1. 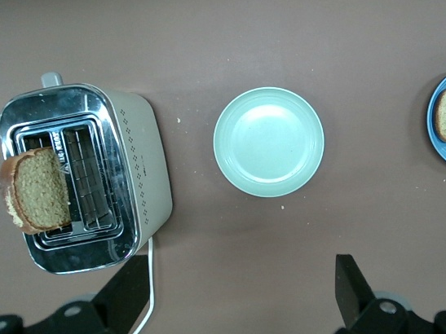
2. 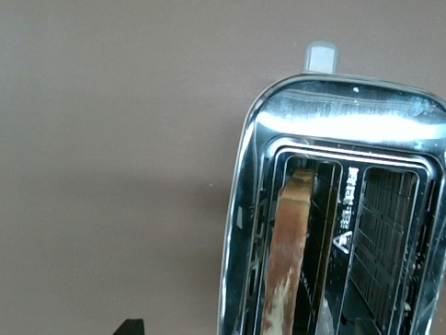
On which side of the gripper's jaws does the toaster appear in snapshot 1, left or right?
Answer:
Left.
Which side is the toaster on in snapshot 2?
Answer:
Right.
